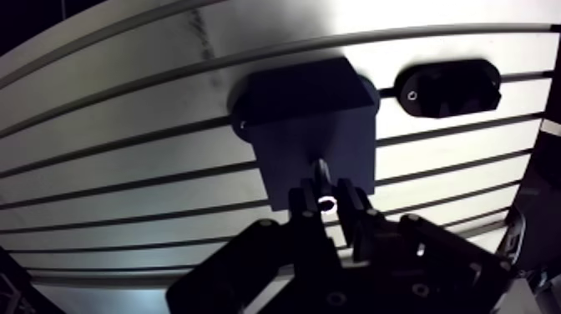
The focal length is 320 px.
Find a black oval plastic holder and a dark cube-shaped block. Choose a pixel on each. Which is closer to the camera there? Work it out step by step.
Black oval plastic holder: at (447, 87), depth ≈ 21.4 cm
Dark cube-shaped block: at (309, 108), depth ≈ 18.2 cm
Comparison: 18.2 < 21.4
Answer: dark cube-shaped block
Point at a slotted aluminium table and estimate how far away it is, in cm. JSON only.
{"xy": [125, 167], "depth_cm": 28.9}
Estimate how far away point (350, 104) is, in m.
0.177
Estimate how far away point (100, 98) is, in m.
0.248
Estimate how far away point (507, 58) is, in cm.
21.8
